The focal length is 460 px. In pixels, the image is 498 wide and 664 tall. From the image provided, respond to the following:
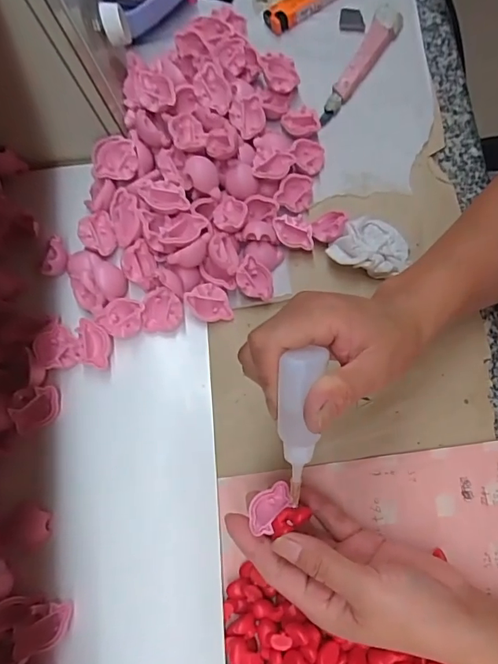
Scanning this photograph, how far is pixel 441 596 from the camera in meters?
0.21

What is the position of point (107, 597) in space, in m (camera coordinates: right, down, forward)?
(-0.094, 0.187, 0.315)

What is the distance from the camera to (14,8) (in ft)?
1.19

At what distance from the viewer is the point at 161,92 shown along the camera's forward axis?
42.2 cm

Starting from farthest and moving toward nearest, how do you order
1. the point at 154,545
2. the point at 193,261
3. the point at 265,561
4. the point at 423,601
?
the point at 193,261
the point at 154,545
the point at 265,561
the point at 423,601

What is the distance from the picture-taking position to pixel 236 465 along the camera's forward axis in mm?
350

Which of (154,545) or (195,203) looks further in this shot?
(195,203)

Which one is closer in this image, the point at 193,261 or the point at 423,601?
the point at 423,601

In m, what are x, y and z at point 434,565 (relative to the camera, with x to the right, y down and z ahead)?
(0.116, 0.147, 0.246)

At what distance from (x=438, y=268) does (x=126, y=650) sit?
336mm

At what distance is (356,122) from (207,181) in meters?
0.15

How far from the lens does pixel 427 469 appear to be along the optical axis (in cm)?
31.1

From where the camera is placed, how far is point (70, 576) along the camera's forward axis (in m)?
0.32

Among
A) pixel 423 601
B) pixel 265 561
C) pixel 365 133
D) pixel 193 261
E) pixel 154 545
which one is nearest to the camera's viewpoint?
pixel 423 601

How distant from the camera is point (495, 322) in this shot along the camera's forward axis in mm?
349

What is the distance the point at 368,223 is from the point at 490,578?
29.8 cm

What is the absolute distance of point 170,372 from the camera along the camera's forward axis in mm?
378

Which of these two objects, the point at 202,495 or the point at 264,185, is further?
the point at 264,185

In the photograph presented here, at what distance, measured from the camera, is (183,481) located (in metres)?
0.35

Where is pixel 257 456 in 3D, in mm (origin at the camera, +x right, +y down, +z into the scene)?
(10, 102, 356)

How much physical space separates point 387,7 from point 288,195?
22.6 centimetres

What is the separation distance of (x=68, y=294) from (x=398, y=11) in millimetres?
402

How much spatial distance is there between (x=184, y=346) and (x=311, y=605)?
0.22 meters
